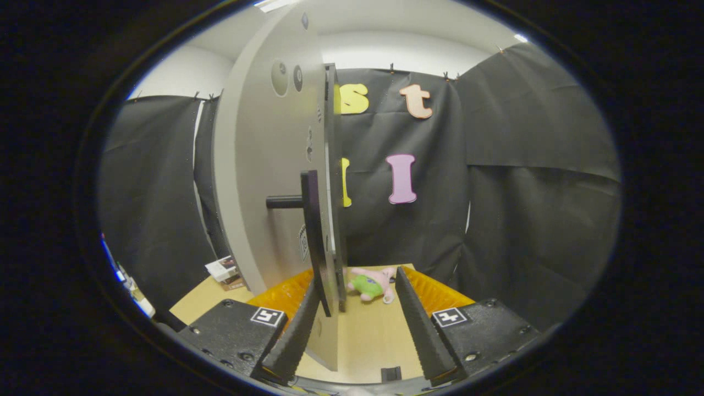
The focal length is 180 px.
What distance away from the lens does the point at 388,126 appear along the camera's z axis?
2.975ft

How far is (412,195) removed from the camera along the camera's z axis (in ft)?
3.203

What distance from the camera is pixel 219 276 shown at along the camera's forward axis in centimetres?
26.6

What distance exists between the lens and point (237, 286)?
303mm

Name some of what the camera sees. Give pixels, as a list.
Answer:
- grey shoe cabinet door [270,181]

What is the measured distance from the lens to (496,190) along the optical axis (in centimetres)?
81.2

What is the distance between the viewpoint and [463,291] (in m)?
0.942
